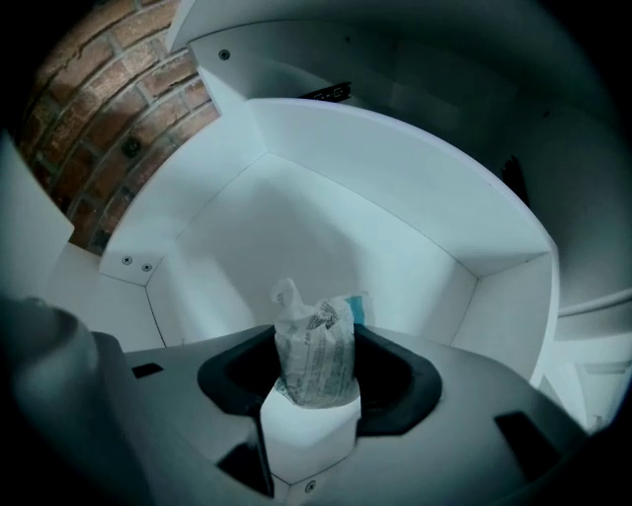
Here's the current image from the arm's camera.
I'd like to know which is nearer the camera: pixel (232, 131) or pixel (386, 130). pixel (386, 130)
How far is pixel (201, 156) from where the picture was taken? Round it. approximately 14 cm
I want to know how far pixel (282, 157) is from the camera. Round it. approximately 19 cm
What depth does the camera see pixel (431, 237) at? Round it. approximately 12 cm
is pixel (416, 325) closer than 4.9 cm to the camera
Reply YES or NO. NO
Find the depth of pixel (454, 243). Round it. approximately 11 cm
